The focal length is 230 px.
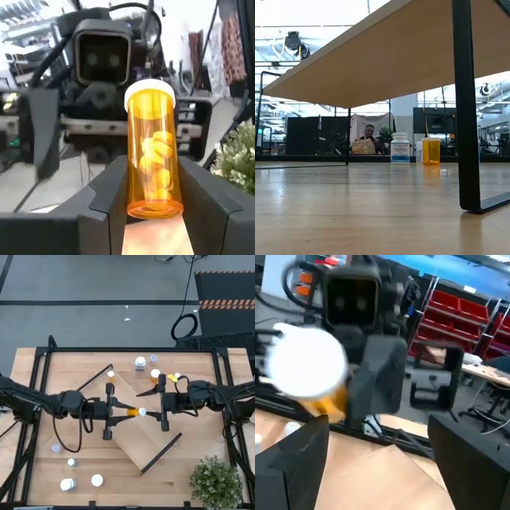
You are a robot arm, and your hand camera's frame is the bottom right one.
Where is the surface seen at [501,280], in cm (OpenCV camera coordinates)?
(221.5, -191.8, 457.5)

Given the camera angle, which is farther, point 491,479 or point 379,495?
point 379,495

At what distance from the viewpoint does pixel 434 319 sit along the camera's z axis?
4353 mm

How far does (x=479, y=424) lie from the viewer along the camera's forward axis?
324.3cm

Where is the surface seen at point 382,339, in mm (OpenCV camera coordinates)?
(-1, -32, 170)

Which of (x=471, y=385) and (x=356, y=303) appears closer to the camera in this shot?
(x=356, y=303)

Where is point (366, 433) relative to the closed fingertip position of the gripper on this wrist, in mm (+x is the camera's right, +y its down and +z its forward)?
(-43, 124, 524)

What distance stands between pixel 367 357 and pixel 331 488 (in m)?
0.196

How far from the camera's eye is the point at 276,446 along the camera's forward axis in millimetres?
68

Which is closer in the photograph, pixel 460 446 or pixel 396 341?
pixel 460 446

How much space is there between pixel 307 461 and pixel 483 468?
5.3cm

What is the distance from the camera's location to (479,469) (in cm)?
7.1

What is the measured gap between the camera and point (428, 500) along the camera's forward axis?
1.055ft

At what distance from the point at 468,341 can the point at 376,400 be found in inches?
182.41

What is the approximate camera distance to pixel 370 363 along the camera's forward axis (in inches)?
6.16

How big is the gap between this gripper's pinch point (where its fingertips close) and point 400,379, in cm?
7.3

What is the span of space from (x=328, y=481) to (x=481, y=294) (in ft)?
15.975

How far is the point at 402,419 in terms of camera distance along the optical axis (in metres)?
0.812

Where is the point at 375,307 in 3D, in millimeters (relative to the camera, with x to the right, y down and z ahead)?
(-6, -63, 192)

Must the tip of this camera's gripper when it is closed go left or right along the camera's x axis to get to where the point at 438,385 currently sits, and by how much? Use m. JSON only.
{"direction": "right", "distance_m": 0.048}

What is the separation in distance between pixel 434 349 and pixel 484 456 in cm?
13.4

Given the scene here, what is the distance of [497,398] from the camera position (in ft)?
10.954

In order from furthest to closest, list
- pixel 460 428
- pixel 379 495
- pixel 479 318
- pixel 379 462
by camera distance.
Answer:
pixel 479 318, pixel 379 462, pixel 379 495, pixel 460 428

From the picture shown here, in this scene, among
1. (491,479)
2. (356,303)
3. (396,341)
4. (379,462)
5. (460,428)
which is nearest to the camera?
(491,479)

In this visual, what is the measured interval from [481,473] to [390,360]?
0.107 metres

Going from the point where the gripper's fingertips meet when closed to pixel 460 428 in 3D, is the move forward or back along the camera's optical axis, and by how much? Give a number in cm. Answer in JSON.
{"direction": "back", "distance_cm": 1.9}

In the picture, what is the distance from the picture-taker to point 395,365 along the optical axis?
6.78 inches
